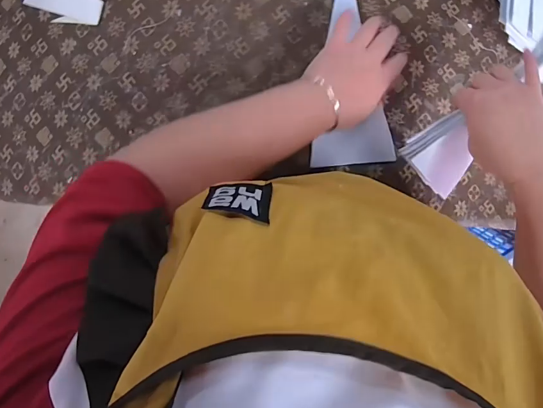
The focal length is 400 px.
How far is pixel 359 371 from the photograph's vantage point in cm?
17.6

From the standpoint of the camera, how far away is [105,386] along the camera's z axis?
151 mm

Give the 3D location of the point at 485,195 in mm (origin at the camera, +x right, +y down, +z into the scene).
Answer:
(307, -7, 512)

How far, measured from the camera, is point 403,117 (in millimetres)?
485

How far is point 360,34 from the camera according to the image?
0.392m

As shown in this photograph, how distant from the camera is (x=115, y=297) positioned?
17.6 centimetres

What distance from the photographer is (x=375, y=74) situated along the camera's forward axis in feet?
1.275

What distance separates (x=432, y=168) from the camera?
374 mm

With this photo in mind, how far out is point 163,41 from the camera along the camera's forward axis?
445 mm

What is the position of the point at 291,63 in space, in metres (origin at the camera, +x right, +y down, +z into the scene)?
(0.022, -0.171, 0.461)

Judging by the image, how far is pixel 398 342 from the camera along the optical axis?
0.584 feet

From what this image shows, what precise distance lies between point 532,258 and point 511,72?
188 mm

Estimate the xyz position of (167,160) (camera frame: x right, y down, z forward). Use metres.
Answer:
(-0.096, -0.037, 0.349)
